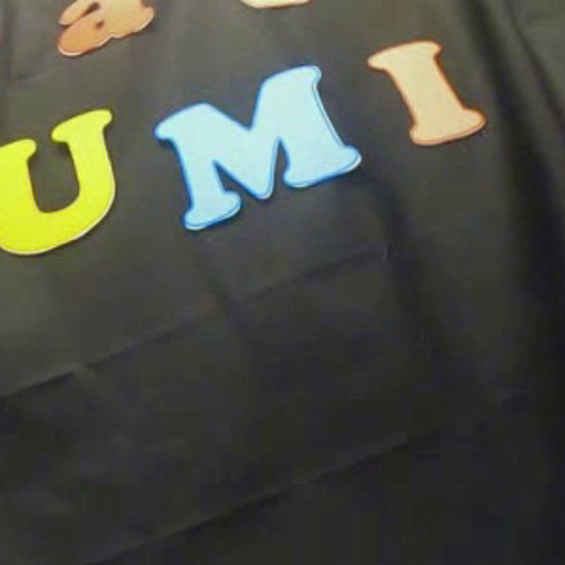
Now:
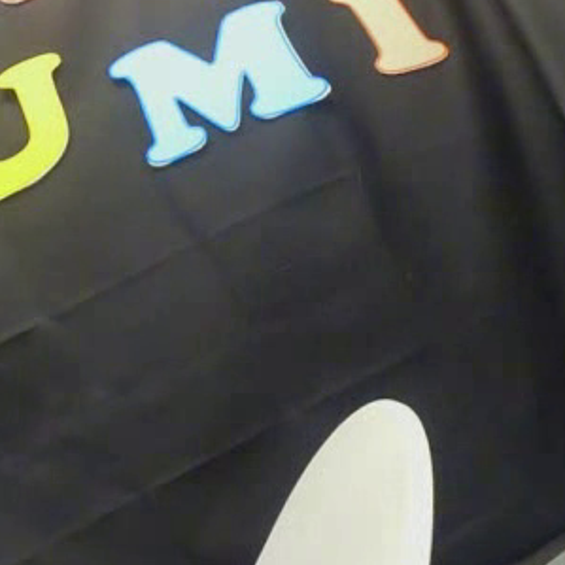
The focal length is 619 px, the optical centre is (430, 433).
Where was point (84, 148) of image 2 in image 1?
[127, 206]
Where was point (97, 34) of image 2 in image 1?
[145, 93]
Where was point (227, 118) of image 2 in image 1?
[261, 185]
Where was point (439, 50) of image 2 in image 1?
[474, 119]
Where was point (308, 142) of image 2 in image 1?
[337, 213]
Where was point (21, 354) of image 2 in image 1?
[54, 398]
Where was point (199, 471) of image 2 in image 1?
[207, 525]
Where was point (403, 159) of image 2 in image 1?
[430, 233]
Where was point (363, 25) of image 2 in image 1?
[401, 92]
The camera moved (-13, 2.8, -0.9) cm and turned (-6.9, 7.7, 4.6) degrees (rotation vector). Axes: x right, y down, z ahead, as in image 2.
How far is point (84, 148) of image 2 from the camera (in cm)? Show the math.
Same point in image 1: (127, 206)
Lens distortion: too large to triangulate
Depth ≈ 87.4 cm
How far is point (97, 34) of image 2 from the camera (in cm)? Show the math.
Same point in image 1: (145, 93)
Lens distortion: too large to triangulate
Depth ≈ 82.9 cm
